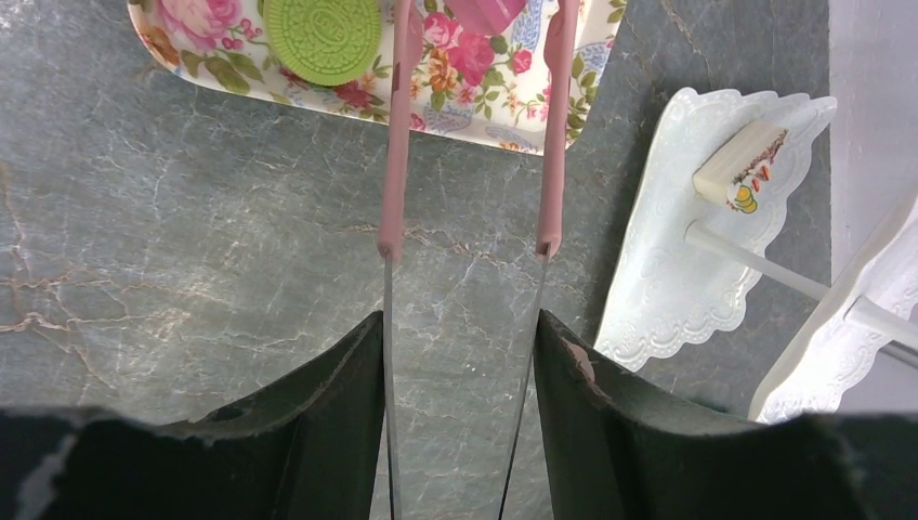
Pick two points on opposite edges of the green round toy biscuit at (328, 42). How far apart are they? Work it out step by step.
Physical size: about 4.3 cm
Edge pixels: (269, 42), (379, 42)
Apparent size = 379 - 269 = 110 px
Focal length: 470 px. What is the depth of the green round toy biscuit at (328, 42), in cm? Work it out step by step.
Distance = focal length * physical size / apparent size = 470 * 4.3 / 110 = 18.4 cm
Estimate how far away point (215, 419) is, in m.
0.070
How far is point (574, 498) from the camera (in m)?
0.092
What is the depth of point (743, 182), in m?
0.356
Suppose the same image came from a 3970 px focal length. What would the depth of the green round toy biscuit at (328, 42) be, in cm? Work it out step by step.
Distance = focal length * physical size / apparent size = 3970 * 4.3 / 110 = 155.2 cm
